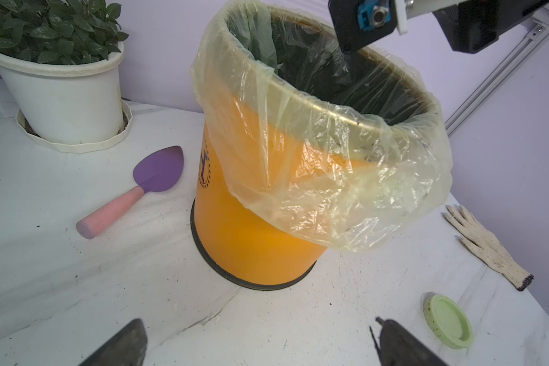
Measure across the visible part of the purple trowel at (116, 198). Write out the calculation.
Actual span: about 19.6 cm
Edges: (76, 225), (183, 156)
Span in the image = sqrt((183 - 76)^2 + (225 - 156)^2) = 127 px
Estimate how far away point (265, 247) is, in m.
0.268
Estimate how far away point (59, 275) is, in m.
0.278
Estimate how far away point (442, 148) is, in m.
0.179
